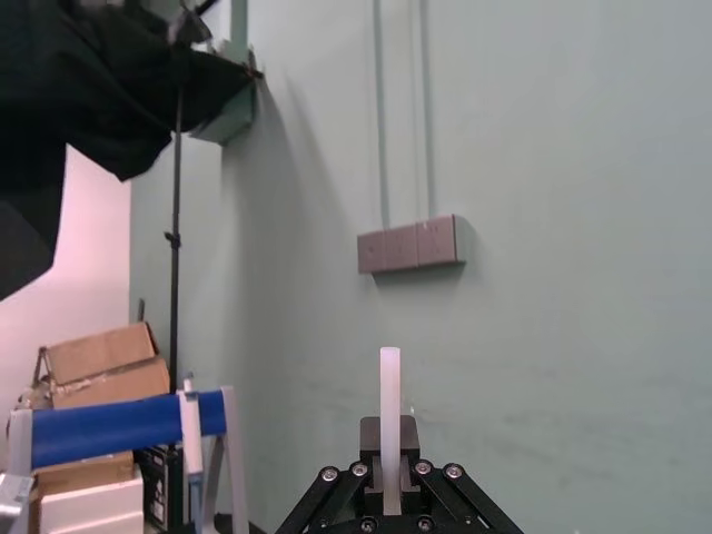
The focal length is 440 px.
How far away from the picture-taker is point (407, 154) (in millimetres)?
925

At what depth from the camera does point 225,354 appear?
5.014 feet

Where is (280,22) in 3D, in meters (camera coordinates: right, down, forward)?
(-0.242, -0.768, 1.328)

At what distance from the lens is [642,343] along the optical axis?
0.596 m

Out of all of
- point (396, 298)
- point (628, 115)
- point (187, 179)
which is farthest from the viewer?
point (187, 179)

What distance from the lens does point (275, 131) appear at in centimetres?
132.7

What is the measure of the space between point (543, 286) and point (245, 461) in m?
1.124

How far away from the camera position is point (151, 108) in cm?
117.3

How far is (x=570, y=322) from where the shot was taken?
0.668m

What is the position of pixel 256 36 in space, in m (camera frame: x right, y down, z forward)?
(-0.344, -0.790, 1.443)

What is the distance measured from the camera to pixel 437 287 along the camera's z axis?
0.856 meters

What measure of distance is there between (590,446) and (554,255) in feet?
0.951

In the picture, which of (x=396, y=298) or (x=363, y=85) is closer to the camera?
(x=396, y=298)

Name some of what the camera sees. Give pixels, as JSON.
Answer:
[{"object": "stirring rod", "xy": [389, 402]}]

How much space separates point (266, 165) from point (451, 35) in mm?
705

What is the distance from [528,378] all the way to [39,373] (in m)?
2.019

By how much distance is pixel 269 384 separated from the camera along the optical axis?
4.268ft
